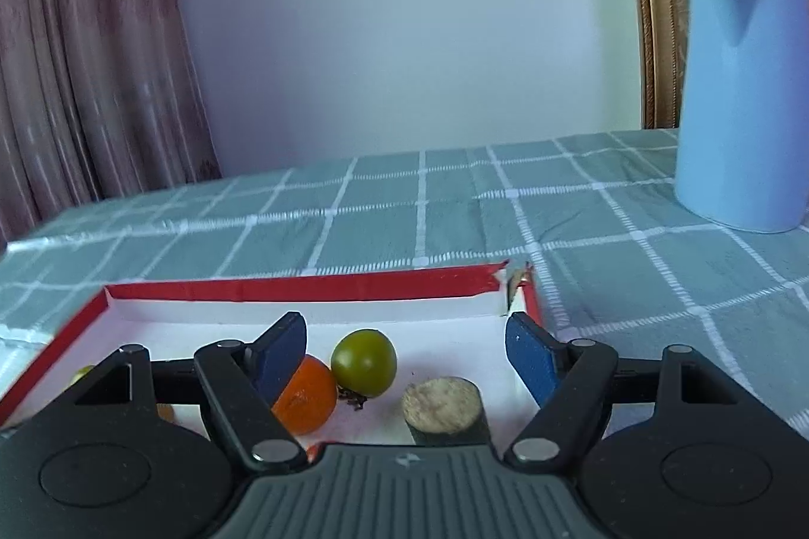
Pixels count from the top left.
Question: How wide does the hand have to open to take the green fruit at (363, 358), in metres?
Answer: 0.03 metres

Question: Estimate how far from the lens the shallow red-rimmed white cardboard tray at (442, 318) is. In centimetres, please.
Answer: 27 centimetres

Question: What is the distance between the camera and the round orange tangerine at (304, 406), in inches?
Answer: 8 inches

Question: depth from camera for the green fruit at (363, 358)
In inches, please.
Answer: 8 inches

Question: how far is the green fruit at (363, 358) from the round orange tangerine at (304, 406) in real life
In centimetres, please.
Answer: 4 centimetres

